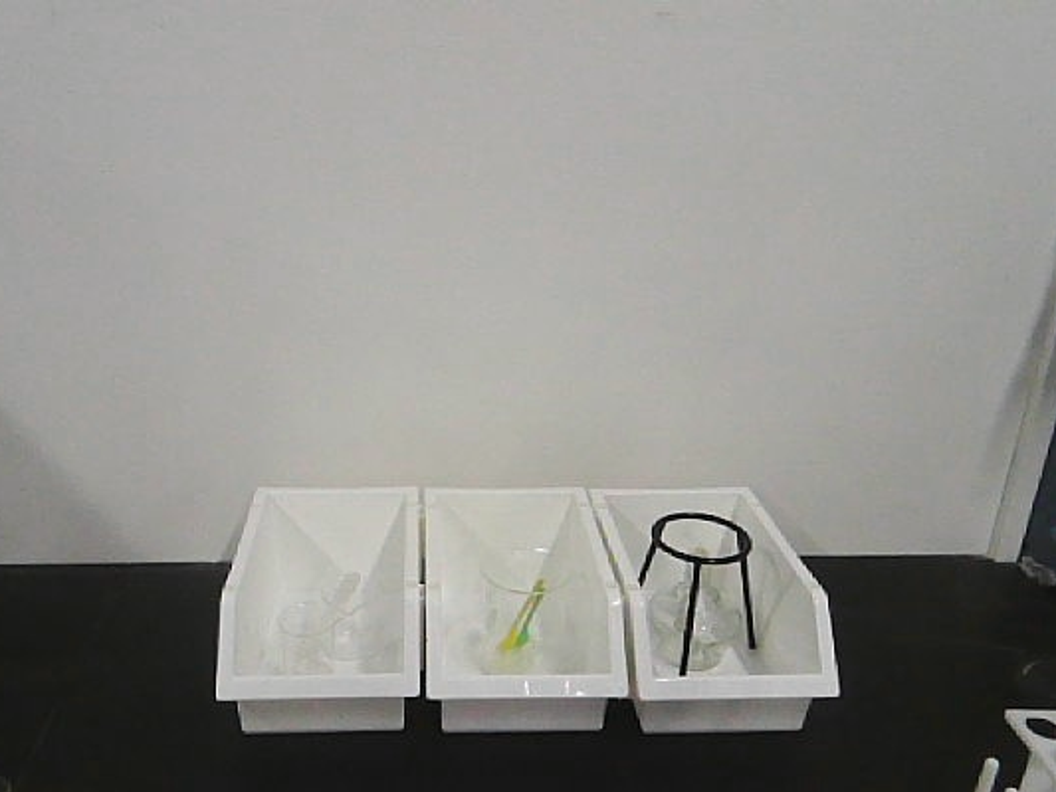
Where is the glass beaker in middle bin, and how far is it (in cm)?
(516, 591), 93.8 cm
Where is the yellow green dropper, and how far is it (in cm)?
(518, 638), 85.9 cm
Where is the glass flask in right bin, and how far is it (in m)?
(716, 646), 0.864 m
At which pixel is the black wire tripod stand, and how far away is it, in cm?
(658, 547), 92.7 cm
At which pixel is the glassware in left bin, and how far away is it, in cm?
(310, 636), 88.4 cm
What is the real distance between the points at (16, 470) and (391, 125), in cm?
50.5
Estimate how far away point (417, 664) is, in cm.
75.0
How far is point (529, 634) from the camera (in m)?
0.868
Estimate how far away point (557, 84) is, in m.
0.838
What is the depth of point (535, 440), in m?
0.973
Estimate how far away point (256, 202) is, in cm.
87.2
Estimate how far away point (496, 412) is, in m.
0.960
